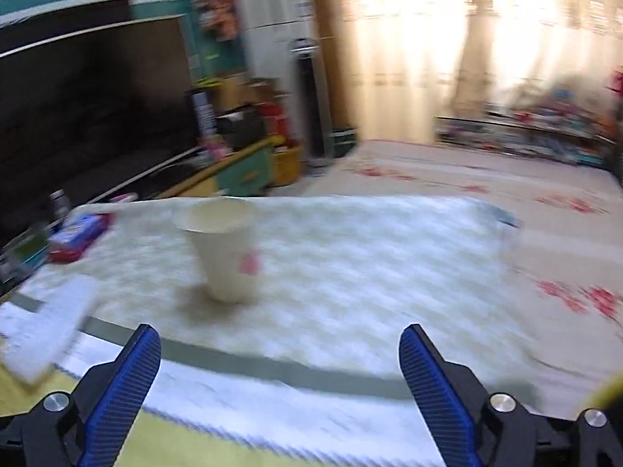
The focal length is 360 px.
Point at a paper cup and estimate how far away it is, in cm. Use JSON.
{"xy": [219, 225], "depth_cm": 31.5}
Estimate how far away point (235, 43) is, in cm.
238.5
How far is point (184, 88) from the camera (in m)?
1.936
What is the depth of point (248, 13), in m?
2.198
